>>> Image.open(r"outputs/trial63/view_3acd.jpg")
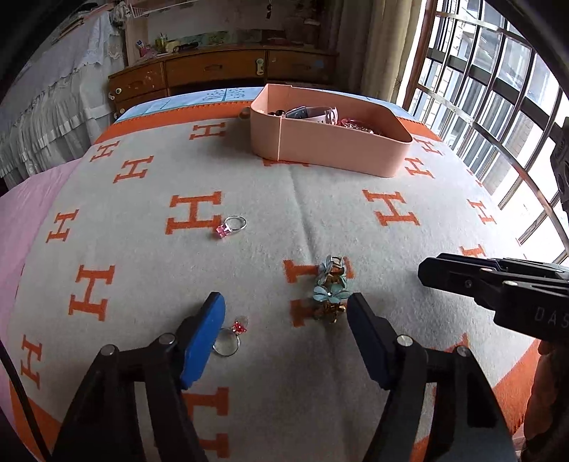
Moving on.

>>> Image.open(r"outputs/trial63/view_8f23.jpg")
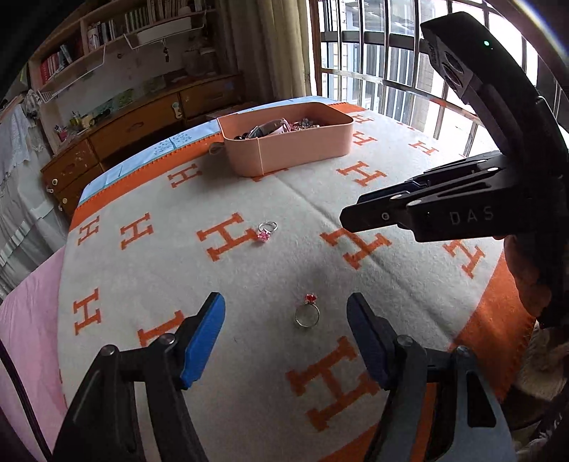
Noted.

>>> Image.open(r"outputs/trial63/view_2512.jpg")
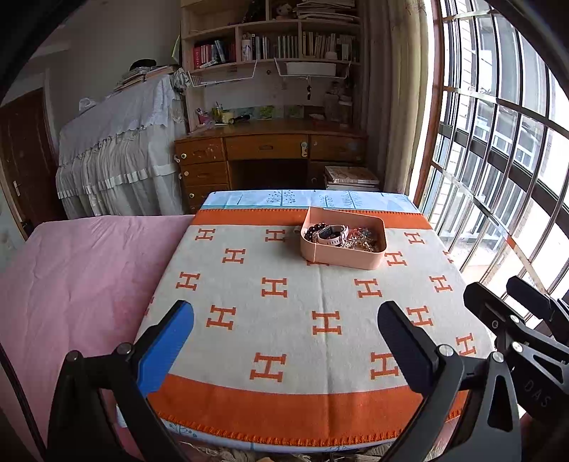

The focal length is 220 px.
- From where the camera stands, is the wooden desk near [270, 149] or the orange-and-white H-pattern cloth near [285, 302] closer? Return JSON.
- {"result": "orange-and-white H-pattern cloth"}
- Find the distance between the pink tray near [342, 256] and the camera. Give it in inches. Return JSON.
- {"result_in": 15.8}
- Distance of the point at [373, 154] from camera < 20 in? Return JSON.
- {"result": false}
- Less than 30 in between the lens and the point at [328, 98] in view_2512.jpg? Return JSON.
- {"result": false}
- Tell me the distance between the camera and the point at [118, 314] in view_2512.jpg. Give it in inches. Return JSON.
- {"result_in": 18.0}
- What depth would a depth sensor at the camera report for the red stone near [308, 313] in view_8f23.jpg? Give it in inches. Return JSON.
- {"result_in": 5.5}
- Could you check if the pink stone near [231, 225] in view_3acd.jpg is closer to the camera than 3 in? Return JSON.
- {"result": false}
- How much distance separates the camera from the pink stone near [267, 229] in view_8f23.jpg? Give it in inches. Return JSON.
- {"result_in": 7.6}
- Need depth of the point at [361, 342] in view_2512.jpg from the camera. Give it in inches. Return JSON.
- {"result_in": 11.6}
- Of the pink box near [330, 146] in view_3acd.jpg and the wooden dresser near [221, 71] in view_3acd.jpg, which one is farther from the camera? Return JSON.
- {"result": "wooden dresser"}
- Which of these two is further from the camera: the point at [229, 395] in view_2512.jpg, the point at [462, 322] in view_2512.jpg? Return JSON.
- {"result": "point at [462, 322] in view_2512.jpg"}
